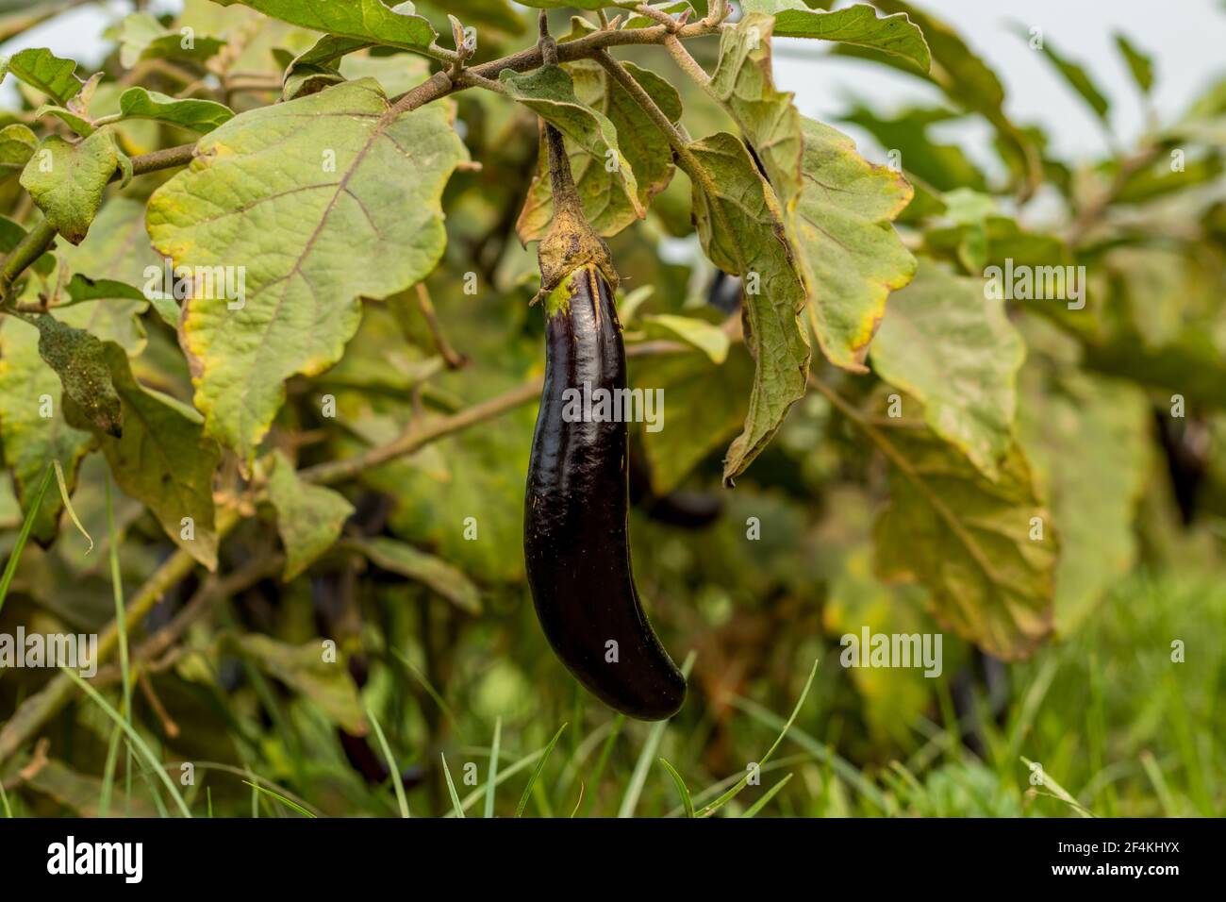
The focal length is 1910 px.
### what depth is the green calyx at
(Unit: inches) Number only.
25.9

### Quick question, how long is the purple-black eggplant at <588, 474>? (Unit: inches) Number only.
9.2

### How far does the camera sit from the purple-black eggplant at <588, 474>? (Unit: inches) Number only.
25.3

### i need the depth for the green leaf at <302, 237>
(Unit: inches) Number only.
25.6

